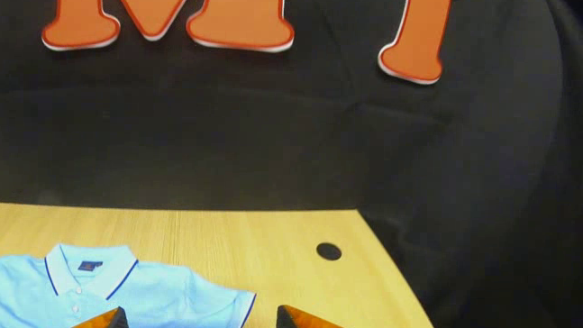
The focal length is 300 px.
Along the viewing axis, the surface at 259,177 lies beyond the surface at 328,304 by 15.2 centimetres.
Along the viewing axis, the surface at 297,214 lies beyond the surface at 111,150 by 20.7 centimetres.
Along the viewing axis, the surface at 118,248 lies beyond the surface at 95,324 by 31.5 centimetres.
Seen from the camera, the surface at 255,176 lies at a depth of 55.1 centimetres.
